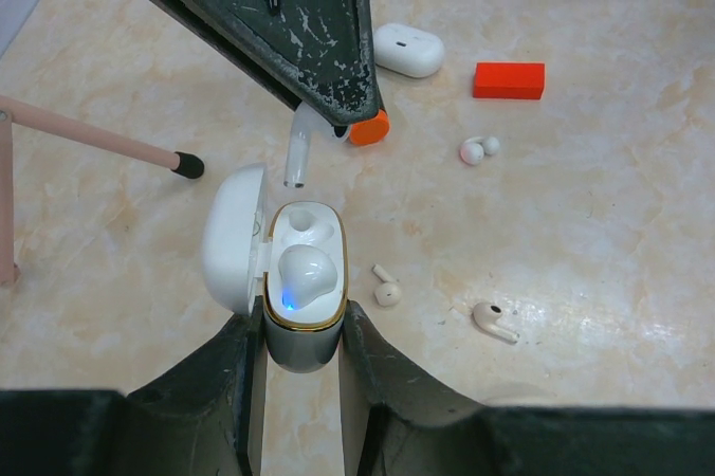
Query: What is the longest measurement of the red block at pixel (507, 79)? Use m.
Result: Probably 0.051 m.
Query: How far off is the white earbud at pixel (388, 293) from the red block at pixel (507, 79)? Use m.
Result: I'd say 0.197 m.
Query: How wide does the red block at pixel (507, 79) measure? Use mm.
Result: 28 mm, roughly.
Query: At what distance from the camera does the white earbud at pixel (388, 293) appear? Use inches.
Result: 11.9 in, roughly.
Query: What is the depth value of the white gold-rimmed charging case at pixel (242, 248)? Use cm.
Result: It's 11.4 cm away.
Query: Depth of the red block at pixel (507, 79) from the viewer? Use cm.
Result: Roughly 35.1 cm.
